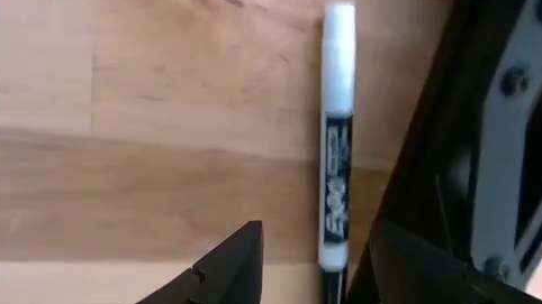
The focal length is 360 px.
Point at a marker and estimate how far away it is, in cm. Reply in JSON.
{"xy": [339, 27], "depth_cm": 10.6}
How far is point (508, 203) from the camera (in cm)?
11.0
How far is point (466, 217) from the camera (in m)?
0.109
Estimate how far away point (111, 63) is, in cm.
9.6
